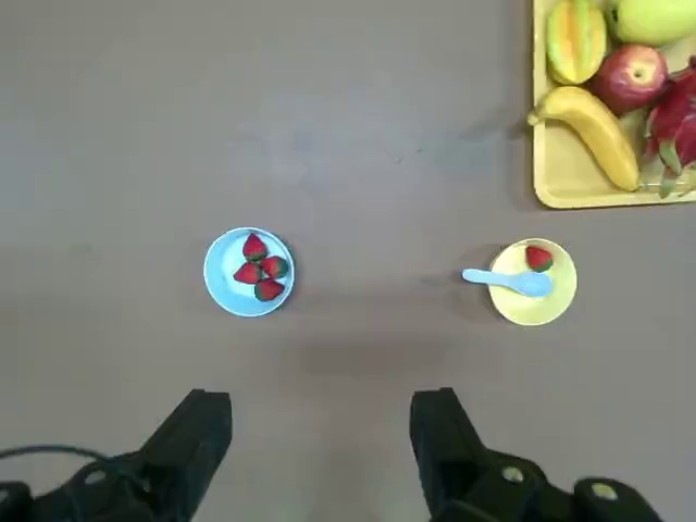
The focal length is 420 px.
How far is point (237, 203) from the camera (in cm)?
59.2
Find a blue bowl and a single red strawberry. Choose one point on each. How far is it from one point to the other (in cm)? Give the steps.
Blue bowl: at (222, 269), depth ≈ 58.5 cm
Single red strawberry: at (538, 257), depth ≈ 57.8 cm
Offset in the image plane ≈ 43.8 cm
Depth offset = 58.5 − 57.8 = 0.7 cm
Straight-line distance = √(offset in the image plane² + depth offset²) = √(43.8² + 0.7²) = 43.8 cm
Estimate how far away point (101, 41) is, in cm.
56.0
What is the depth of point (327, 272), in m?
0.607
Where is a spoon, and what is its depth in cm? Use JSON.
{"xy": [526, 285], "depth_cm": 58.1}
